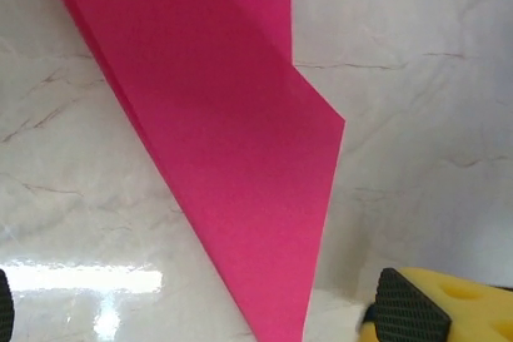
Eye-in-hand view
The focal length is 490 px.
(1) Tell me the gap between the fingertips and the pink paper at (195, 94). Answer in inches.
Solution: I estimate 2.6 in.
